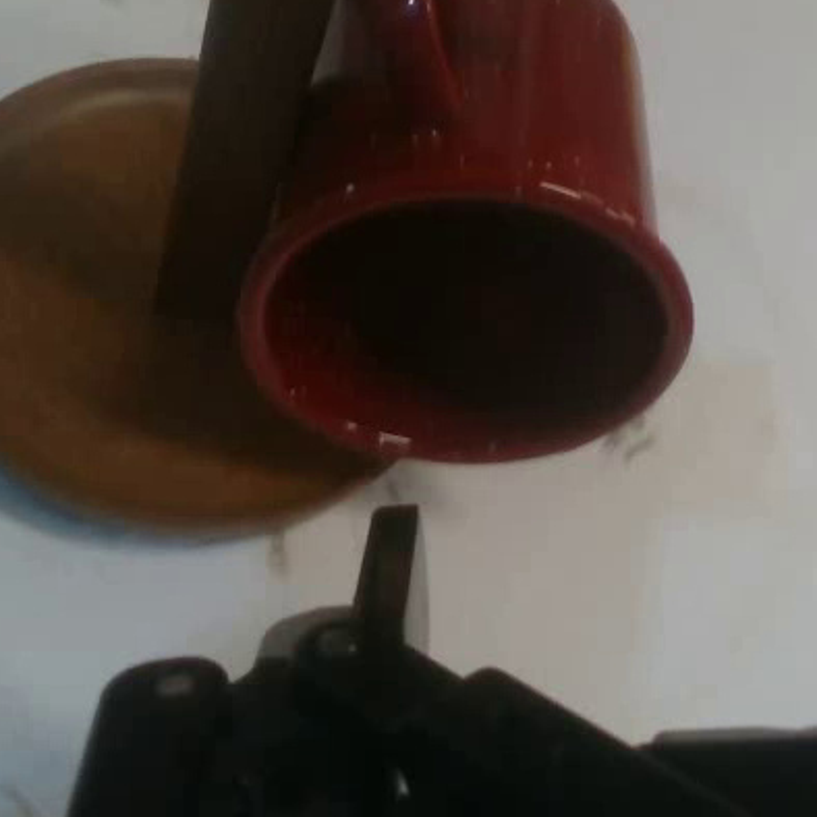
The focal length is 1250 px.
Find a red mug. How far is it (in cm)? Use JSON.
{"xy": [467, 293], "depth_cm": 33.3}
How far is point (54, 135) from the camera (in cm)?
34.3
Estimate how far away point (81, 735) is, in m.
0.288
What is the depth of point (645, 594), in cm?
35.1
